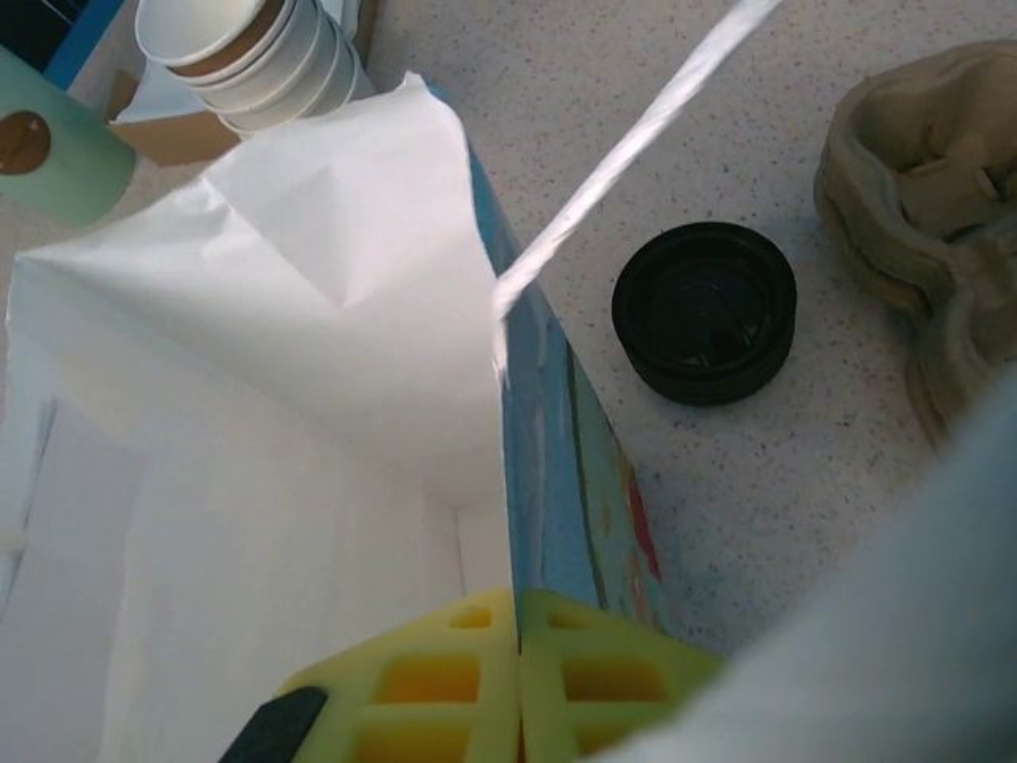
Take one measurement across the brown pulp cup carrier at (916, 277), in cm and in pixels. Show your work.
Physical size ≈ 16.1 cm
Endpoints: (916, 62), (916, 410)
Size in the image = 410 - 62 = 348 px
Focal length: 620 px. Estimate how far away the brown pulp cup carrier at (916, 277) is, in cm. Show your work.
Depth = focal length · physical size / size in the image = 620 · 16.1 / 348 = 28.7 cm
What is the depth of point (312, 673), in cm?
6.6
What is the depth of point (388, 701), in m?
0.067
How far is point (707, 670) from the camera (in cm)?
6.5
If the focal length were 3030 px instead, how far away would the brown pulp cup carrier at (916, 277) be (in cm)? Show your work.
Depth = focal length · physical size / size in the image = 3030 · 16.1 / 348 = 140.2 cm
